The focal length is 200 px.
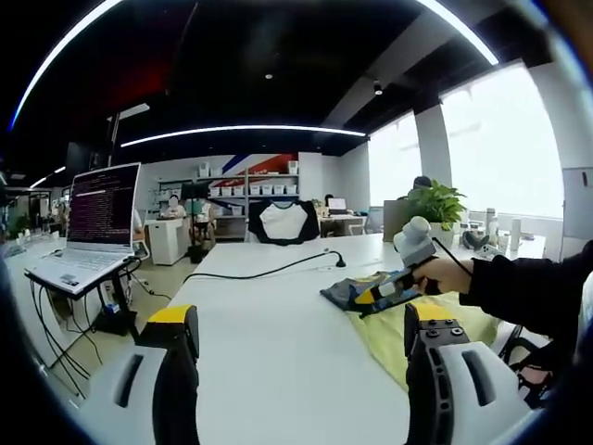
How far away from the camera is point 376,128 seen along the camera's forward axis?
394.0 centimetres

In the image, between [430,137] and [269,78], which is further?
[430,137]

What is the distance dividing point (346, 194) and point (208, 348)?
5.763 m

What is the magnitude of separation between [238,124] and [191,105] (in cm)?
111.9

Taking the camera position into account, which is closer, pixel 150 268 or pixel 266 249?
pixel 266 249

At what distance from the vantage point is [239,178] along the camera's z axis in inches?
203.16

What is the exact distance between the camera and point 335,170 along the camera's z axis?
577.7cm

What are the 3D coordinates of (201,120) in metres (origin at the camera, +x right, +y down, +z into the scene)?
(-2.221, -2.180, 3.424)

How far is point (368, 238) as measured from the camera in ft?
4.056

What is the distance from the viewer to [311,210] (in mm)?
1369

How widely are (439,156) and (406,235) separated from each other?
2951 millimetres

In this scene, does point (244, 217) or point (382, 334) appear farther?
point (244, 217)

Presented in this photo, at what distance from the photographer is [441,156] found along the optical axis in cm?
228.4

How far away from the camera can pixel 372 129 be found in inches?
159.28

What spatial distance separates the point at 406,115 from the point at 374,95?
2.695 feet

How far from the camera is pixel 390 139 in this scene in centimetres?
359.4

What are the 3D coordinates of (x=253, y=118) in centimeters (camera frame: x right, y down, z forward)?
(-108.0, -220.8, 372.3)

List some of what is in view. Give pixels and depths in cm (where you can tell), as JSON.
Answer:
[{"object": "yellow flat template", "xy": [382, 340], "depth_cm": 26.1}, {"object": "open laptop", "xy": [88, 227]}, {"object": "white table", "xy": [278, 343], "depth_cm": 27.7}]
